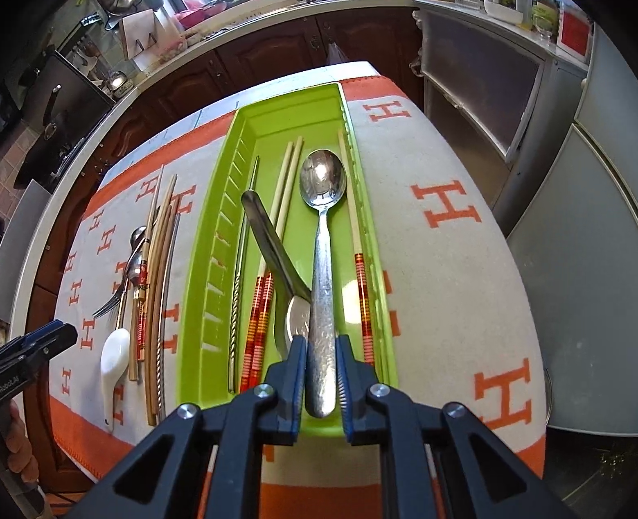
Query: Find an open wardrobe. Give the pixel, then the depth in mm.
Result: Not found.
Query: Locate a green tray with one point.
Result: (204, 257)
